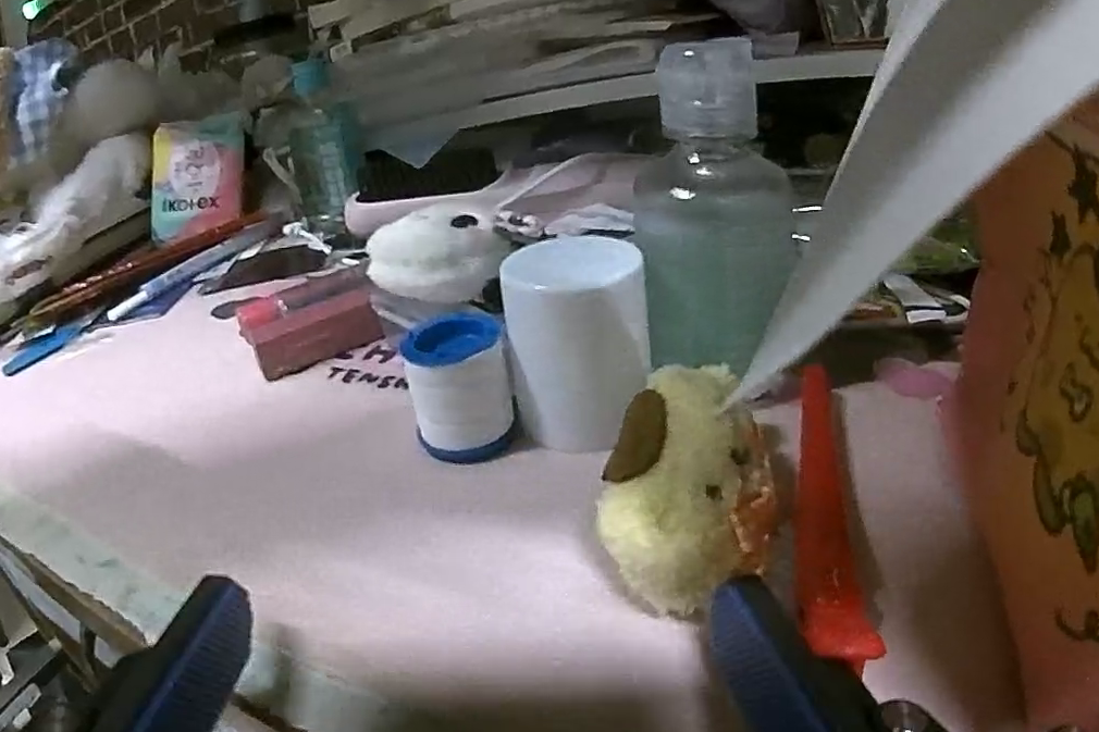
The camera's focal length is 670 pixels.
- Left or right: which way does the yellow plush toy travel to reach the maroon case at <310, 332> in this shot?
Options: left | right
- left
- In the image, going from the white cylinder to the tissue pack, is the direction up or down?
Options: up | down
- up
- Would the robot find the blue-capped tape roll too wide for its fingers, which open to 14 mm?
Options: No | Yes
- Yes
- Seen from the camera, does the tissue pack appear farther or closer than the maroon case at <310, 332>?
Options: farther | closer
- farther
